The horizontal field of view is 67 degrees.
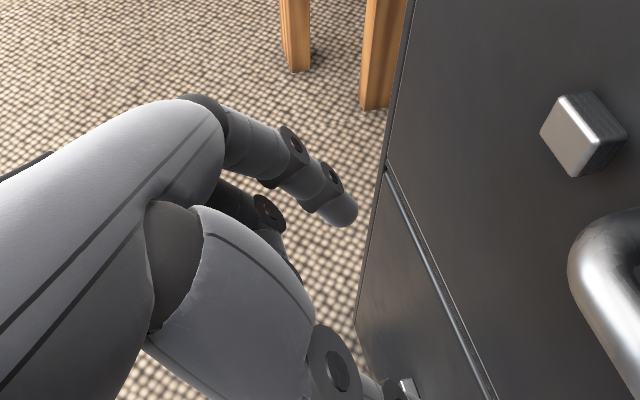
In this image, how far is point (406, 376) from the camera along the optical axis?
16.78 inches

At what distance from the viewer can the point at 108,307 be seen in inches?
2.65

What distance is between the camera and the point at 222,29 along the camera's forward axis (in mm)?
1005

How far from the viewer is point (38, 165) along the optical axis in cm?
8.5

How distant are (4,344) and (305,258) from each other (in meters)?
0.65

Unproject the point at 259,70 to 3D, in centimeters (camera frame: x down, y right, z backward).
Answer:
(-25.1, -11.7, -93.3)

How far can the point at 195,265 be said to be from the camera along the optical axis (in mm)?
85

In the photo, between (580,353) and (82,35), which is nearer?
(580,353)

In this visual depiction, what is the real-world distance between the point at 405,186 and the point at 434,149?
0.06 m

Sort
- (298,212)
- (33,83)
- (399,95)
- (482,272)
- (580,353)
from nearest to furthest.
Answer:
(580,353), (482,272), (399,95), (298,212), (33,83)

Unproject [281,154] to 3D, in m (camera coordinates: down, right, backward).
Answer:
(-0.016, -0.013, -0.164)

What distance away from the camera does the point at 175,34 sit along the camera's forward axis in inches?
39.15

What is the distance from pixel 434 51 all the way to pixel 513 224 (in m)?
0.09

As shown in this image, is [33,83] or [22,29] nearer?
[33,83]

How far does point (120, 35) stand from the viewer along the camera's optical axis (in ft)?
3.25

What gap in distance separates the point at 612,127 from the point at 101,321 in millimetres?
134

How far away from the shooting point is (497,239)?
0.22 metres

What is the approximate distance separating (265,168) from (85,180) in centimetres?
8.5

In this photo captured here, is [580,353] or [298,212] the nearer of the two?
[580,353]

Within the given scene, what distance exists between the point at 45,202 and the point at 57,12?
1168mm

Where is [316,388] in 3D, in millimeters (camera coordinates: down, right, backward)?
(39, -1, -98)

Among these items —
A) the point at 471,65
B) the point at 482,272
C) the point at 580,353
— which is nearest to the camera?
the point at 580,353

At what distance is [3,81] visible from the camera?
911 mm
